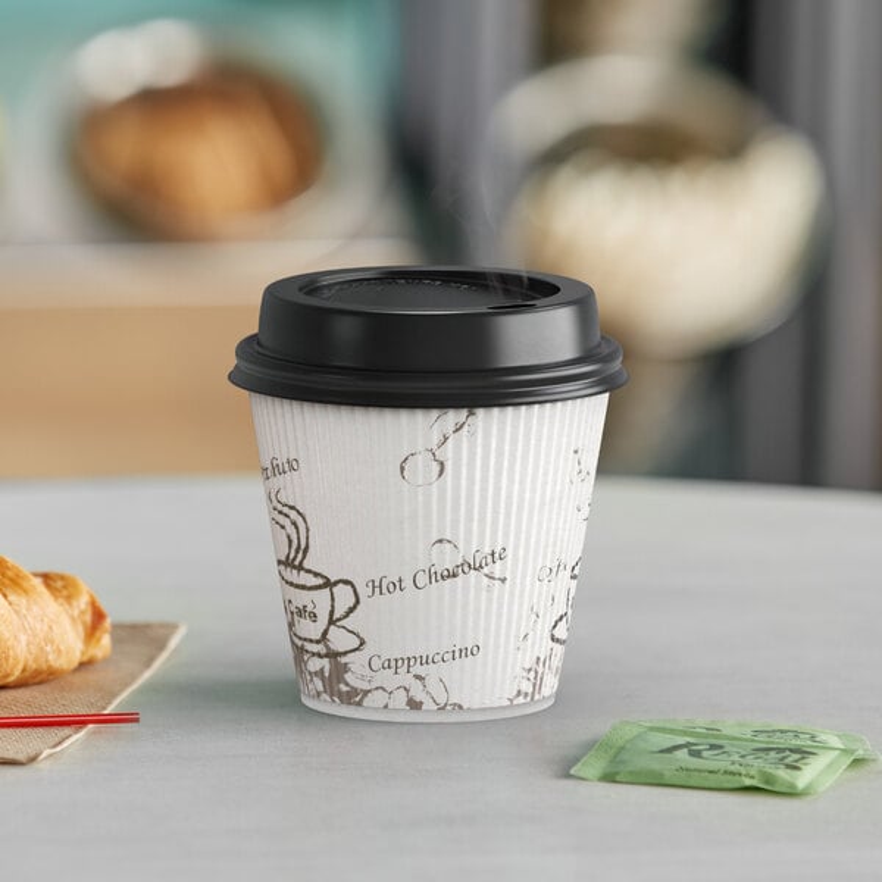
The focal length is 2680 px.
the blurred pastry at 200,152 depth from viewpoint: 169 centimeters
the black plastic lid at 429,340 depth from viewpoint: 60 centimeters
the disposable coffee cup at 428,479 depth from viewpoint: 61 centimeters
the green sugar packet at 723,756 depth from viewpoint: 59 centimeters
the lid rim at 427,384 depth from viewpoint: 60 centimeters
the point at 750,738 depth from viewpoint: 60 centimeters
